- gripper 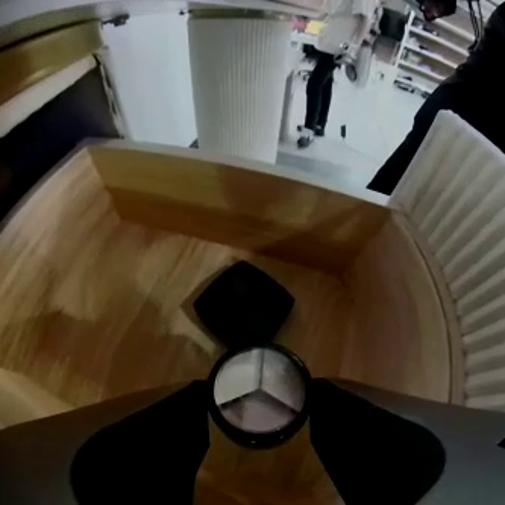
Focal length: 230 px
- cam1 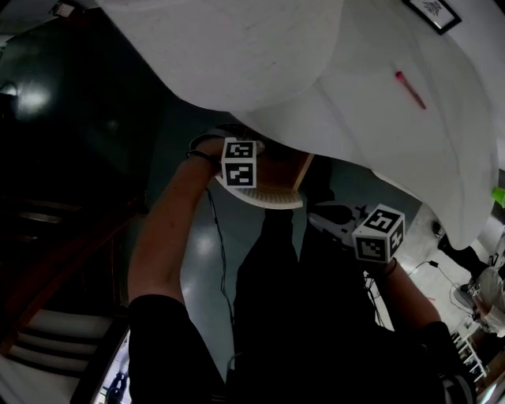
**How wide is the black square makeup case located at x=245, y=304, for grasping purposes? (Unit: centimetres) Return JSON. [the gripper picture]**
{"result_cm": 7.4}

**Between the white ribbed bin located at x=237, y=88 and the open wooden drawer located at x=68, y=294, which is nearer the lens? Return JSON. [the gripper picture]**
{"result": "open wooden drawer"}

